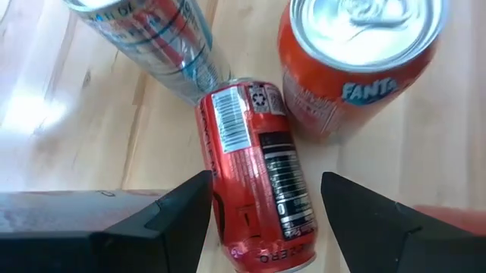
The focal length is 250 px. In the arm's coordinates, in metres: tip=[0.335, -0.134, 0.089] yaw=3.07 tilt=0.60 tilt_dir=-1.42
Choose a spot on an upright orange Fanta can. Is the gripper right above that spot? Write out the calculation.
Upright orange Fanta can: at (357, 61)
Spot straight below the gripper: (271, 185)
Gap right in the image ≈ 0.034 m
Gap up in the image ≈ 0.041 m
Image right, in the arm's axes = (cos(yaw), sin(yaw)) = (cos(3.07), sin(3.07)) = (-0.997, 0.072)
Image up, in the arm's axes = (-sin(yaw), cos(yaw)) = (-0.072, -0.997)
Move = gap right · image right + gap up · image up = 0.034 · (-0.997, 0.072) + 0.041 · (-0.072, -0.997) = (-0.037, -0.038) m
Goal = tip + move = (0.335, -0.134) + (-0.037, -0.038) = (0.298, -0.172) m
Length of the move = √((-0.037)² + (-0.038)²) = 0.053 m
Lined up (within 0.02 m)? 0.053 ≥ 0.02, so no
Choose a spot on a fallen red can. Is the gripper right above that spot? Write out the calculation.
Fallen red can: at (258, 171)
Spot straight below the gripper: (271, 185)
Gap right in the image ≈ -0.008 m
Gap up in the image ≈ 0.008 m
Image right, in the arm's axes = (cos(yaw), sin(yaw)) = (cos(3.07), sin(3.07)) = (-0.997, 0.072)
Image up, in the arm's axes = (-sin(yaw), cos(yaw)) = (-0.072, -0.997)
Move = gap right · image right + gap up · image up = -0.008 · (-0.997, 0.072) + 0.008 · (-0.072, -0.997) = (0.007, -0.009) m
Goal = tip + move = (0.335, -0.134) + (0.007, -0.009) = (0.342, -0.143) m
Length of the move = √(0.007² + (-0.009)²) = 0.011 m
Lined up (within 0.02 m)? 0.011 < 0.02, so yes
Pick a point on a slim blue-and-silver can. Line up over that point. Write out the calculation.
Slim blue-and-silver can: at (148, 38)
Spot straight below the gripper: (271, 185)
Gap right in the image ≈ -0.056 m
Gap up in the image ≈ 0.069 m
Image right, in the arm's axes = (cos(yaw), sin(yaw)) = (cos(3.07), sin(3.07)) = (-0.997, 0.072)
Image up, in the arm's axes = (-sin(yaw), cos(yaw)) = (-0.072, -0.997)
Move = gap right · image right + gap up · image up = -0.056 · (-0.997, 0.072) + 0.069 · (-0.072, -0.997) = (0.051, -0.073) m
Goal = tip + move = (0.335, -0.134) + (0.051, -0.073) = (0.386, -0.207) m
Length of the move = √(0.051² + (-0.073)²) = 0.089 m
Already lined up (within 0.02 m)? 0.089 ≥ 0.02, so no
